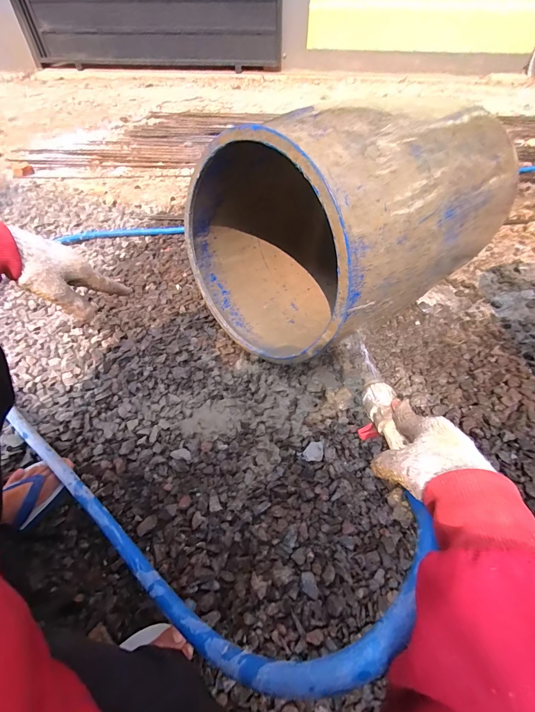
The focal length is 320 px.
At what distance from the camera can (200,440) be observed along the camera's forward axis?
681mm

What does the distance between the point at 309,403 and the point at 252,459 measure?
0.569 ft

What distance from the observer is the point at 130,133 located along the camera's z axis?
2150 millimetres

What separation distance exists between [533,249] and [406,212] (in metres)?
1.050

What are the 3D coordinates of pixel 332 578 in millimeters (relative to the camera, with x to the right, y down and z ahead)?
(100, 343, 489)

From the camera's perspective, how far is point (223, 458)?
64.8cm

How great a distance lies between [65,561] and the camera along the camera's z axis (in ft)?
1.670

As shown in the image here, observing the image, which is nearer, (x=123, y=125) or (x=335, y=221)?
(x=335, y=221)

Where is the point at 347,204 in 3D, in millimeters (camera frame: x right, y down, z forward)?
(111, -211, 441)

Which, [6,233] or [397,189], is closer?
[6,233]

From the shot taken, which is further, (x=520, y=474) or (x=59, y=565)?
(x=520, y=474)

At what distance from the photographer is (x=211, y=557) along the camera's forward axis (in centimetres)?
53.6

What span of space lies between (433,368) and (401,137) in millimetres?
509

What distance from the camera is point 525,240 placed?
4.005 feet

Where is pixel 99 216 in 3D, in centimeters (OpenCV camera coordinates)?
(-72.1, -60.2, 136.4)

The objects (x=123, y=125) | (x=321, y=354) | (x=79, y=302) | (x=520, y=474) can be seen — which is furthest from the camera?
(x=123, y=125)

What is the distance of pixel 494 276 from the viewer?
1.083 metres

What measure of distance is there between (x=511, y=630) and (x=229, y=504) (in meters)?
0.499

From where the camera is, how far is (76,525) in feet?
1.814

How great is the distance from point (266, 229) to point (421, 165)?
20.49 inches

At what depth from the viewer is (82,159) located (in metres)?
1.882

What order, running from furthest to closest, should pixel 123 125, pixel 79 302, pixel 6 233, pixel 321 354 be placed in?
1. pixel 123 125
2. pixel 321 354
3. pixel 79 302
4. pixel 6 233

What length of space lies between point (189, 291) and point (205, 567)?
2.459 ft
